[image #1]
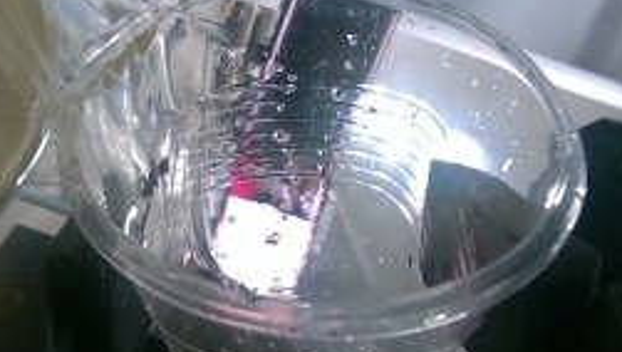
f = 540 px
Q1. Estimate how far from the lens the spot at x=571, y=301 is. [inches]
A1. 3.1 inches or so.

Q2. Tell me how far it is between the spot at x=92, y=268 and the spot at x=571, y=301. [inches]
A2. It's about 2.6 inches.

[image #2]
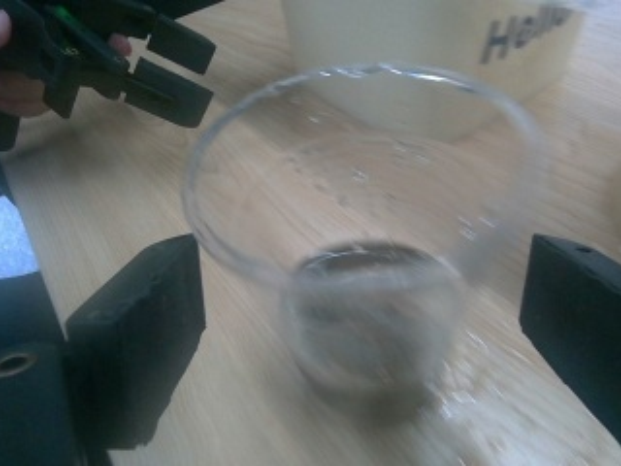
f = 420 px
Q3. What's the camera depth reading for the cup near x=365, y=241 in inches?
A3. The cup near x=365, y=241 sits about 7.6 inches away.

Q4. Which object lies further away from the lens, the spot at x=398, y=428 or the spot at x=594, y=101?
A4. The spot at x=594, y=101 sits farther back.

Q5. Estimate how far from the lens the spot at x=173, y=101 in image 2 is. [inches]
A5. Around 8.6 inches.

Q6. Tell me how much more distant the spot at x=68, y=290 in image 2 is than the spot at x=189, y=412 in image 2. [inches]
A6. Looks like 1.9 inches.

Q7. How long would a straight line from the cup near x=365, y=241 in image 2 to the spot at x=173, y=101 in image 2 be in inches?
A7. Somewhere around 4.8 inches.

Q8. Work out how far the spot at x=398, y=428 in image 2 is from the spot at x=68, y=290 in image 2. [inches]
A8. That's roughly 6.3 inches.

